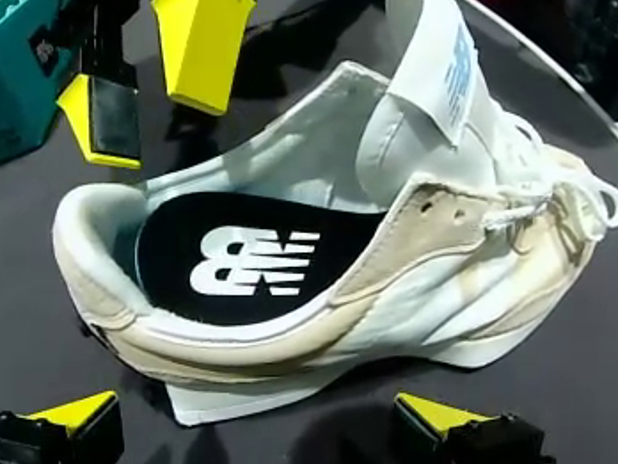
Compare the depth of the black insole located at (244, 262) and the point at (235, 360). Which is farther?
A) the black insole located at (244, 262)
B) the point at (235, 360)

A) the black insole located at (244, 262)

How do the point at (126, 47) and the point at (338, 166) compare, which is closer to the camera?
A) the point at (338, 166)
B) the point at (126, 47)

A) the point at (338, 166)

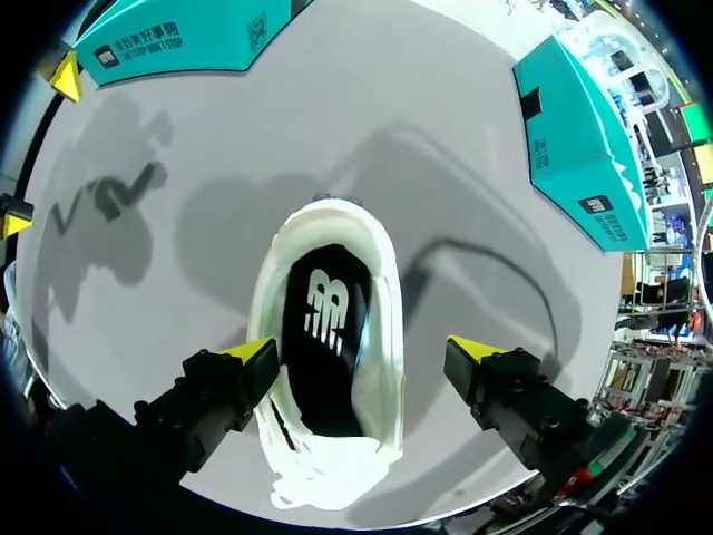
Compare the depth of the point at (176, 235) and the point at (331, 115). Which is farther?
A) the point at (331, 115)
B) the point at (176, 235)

A) the point at (331, 115)

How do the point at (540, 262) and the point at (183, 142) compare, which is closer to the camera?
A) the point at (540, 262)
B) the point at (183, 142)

B) the point at (183, 142)

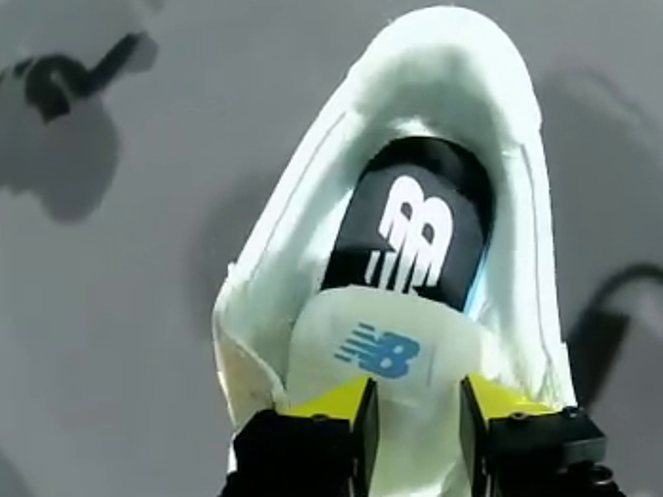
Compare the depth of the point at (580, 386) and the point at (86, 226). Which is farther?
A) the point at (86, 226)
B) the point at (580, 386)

A) the point at (86, 226)

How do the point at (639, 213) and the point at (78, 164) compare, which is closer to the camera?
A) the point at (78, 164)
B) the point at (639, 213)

B) the point at (639, 213)

